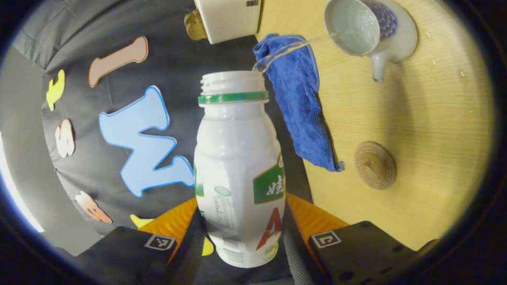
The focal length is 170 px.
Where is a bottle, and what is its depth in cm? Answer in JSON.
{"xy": [239, 172], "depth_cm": 8.1}
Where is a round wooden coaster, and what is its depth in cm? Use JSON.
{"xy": [375, 160], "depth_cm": 21.5}
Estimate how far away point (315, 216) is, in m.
0.081
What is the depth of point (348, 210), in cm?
35.5
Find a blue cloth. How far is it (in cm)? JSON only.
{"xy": [293, 70], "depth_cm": 36.1}
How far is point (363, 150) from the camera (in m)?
0.248
